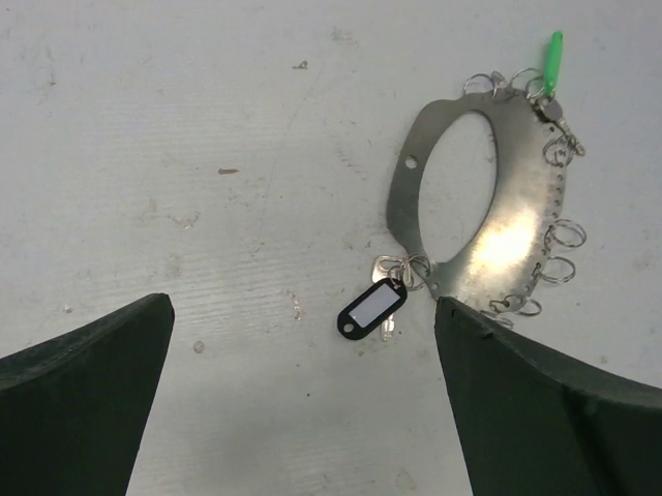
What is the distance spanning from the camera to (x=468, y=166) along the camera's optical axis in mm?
312

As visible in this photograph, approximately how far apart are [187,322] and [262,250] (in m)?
0.06

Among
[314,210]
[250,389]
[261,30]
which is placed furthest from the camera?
[261,30]

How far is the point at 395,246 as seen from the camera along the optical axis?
290 millimetres

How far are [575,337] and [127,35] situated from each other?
357 millimetres

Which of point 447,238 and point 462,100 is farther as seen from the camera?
point 462,100

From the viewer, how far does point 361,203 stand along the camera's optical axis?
0.960 feet

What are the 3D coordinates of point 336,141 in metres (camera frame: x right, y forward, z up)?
(0.004, 0.300, 0.071)

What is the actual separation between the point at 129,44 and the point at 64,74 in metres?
0.05

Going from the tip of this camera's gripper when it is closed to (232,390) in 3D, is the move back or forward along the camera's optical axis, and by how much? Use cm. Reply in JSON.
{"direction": "forward", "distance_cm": 10.5}

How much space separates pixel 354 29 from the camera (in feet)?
1.05

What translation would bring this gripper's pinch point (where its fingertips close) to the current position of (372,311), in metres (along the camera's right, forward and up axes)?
(0.035, 0.124, -0.020)

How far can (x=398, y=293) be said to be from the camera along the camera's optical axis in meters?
0.28

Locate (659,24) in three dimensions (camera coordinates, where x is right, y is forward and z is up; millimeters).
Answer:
(266, 369, 181)

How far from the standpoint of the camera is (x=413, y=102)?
316 mm

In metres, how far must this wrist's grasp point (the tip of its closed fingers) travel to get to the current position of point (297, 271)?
0.13

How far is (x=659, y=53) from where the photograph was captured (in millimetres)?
362

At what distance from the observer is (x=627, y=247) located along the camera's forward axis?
318 millimetres

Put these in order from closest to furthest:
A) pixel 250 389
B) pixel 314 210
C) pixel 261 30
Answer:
pixel 250 389
pixel 314 210
pixel 261 30

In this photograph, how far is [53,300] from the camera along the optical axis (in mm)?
249

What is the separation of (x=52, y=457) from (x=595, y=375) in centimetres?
10.4

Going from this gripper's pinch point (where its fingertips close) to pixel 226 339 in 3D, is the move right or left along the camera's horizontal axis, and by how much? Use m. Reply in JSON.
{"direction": "left", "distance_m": 0.052}

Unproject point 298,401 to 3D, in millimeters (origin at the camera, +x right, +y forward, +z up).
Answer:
(-19, 259, -89)

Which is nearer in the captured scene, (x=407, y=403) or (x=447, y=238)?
(x=407, y=403)

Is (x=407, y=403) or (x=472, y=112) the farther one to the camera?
(x=472, y=112)

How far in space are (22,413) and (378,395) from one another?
0.22 metres

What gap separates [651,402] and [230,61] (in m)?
0.30
